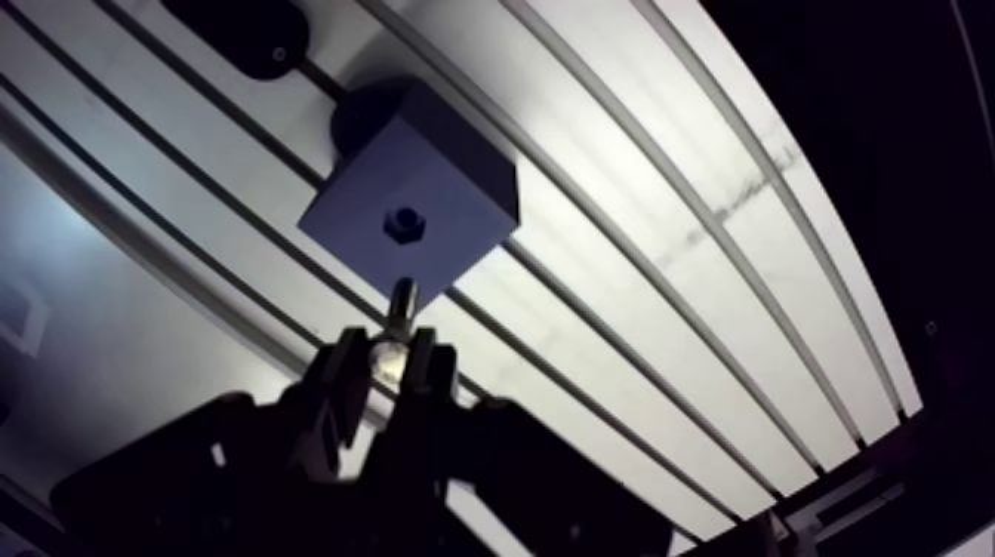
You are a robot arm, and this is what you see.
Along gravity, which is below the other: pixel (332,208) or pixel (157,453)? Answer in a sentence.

The one that's lower is pixel (332,208).

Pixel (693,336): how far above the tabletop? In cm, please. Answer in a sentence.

Pixel (693,336) is 0.0 cm above the tabletop.

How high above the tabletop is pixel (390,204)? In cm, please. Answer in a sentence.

Relative to the tabletop, the height of pixel (390,204) is 7.0 cm.

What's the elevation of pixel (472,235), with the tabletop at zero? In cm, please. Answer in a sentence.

Pixel (472,235) is 7.0 cm above the tabletop.

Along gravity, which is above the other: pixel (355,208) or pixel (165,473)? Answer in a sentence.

The one that's higher is pixel (165,473).

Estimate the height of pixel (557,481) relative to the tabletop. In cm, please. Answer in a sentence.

Relative to the tabletop, the height of pixel (557,481) is 23.0 cm.

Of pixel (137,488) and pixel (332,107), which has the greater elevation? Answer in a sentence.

The one that's higher is pixel (137,488).

